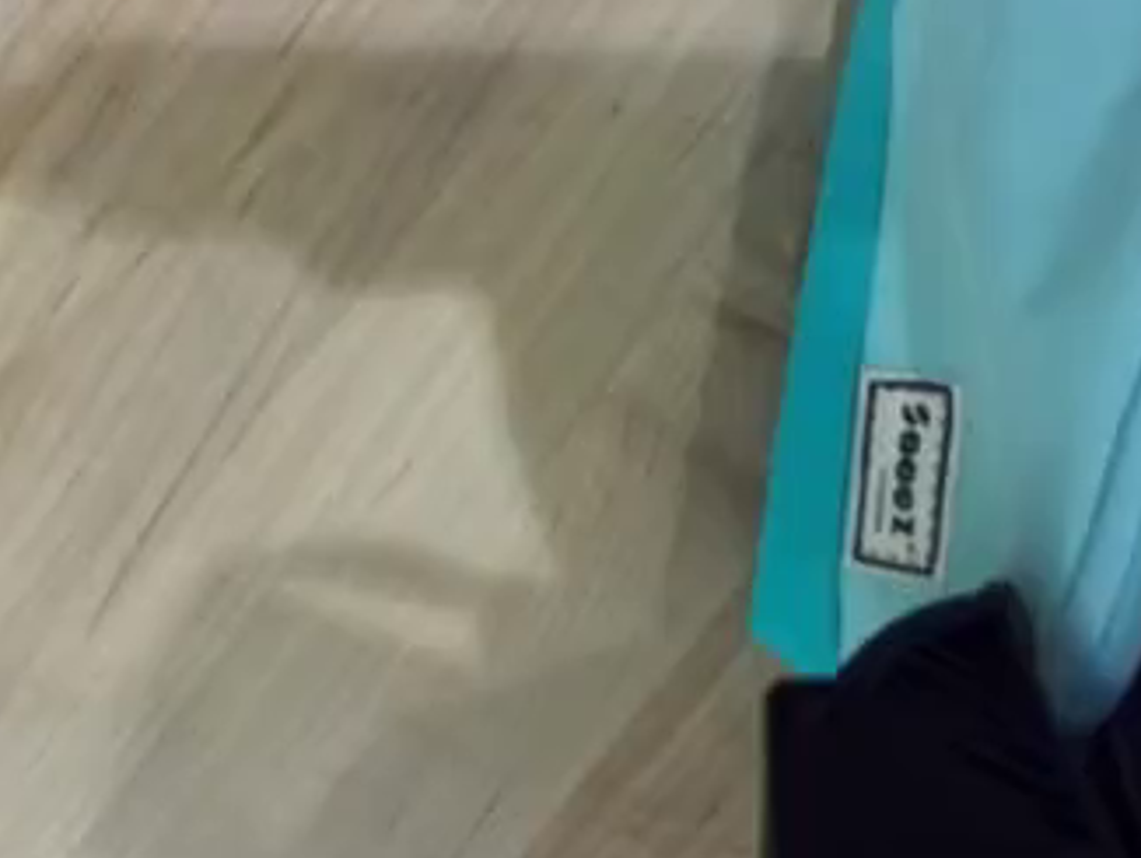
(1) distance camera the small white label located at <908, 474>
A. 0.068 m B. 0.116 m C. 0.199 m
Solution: C
